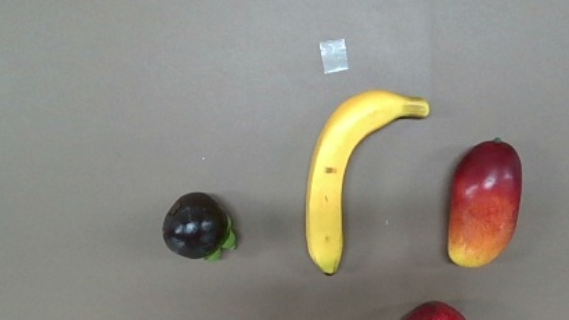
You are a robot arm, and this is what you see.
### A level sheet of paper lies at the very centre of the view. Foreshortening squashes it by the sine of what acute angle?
approximately 81 deg

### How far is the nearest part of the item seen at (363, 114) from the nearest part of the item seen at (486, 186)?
approximately 49 mm

